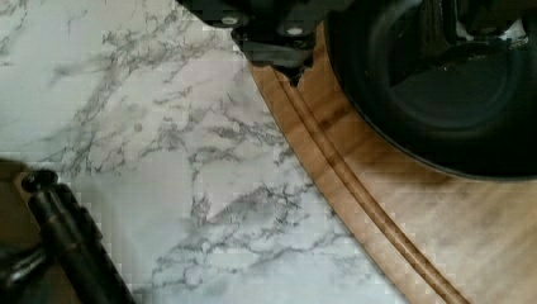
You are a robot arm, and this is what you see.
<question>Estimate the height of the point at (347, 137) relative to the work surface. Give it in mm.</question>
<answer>17 millimeters</answer>
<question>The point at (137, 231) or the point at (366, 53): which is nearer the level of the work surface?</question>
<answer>the point at (137, 231)</answer>
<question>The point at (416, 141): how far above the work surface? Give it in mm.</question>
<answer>28 millimeters</answer>
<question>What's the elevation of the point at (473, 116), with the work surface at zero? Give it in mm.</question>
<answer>16 millimeters</answer>
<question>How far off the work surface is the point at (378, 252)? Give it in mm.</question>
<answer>16 millimeters</answer>
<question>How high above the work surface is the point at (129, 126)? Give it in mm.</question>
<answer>0 millimeters</answer>
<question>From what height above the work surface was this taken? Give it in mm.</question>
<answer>279 millimeters</answer>
